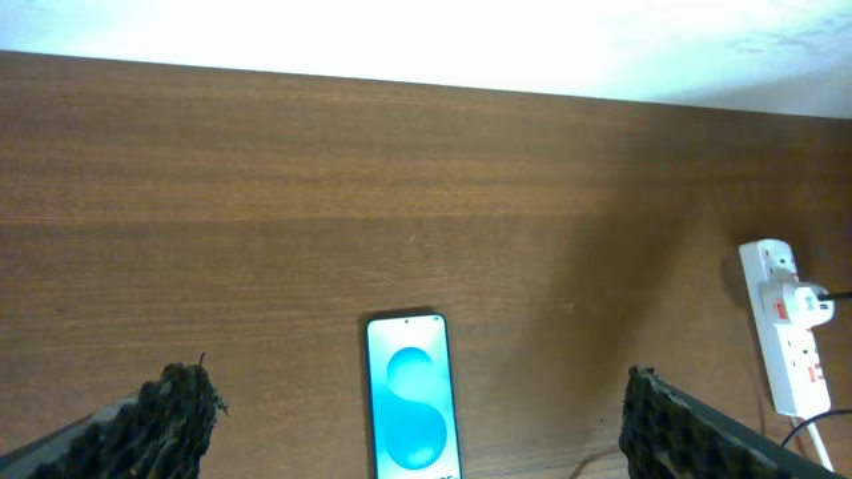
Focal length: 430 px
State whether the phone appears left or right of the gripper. left
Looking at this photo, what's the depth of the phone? 15.0 in
